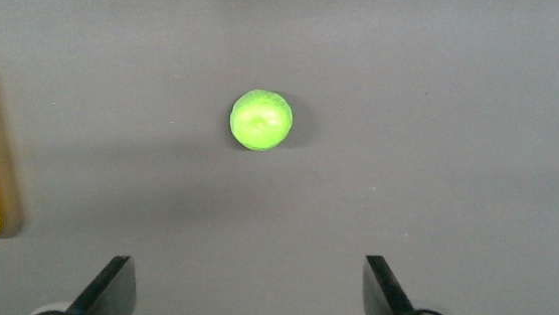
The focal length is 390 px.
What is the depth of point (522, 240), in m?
0.549
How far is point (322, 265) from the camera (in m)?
0.566
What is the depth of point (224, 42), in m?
0.497
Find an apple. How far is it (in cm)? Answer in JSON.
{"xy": [261, 120], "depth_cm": 44.8}
